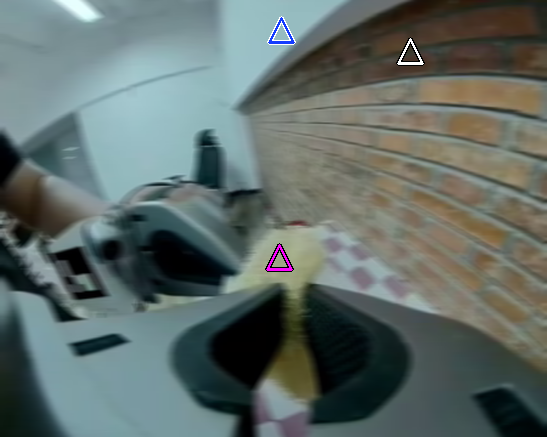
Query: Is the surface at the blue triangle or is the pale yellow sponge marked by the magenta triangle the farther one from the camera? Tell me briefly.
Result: Looks like the surface at the blue triangle.
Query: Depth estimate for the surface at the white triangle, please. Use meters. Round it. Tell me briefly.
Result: 0.21 metres, roughly.
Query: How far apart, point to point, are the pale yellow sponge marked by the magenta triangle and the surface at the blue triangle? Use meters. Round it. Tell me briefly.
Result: About 0.67 metres.
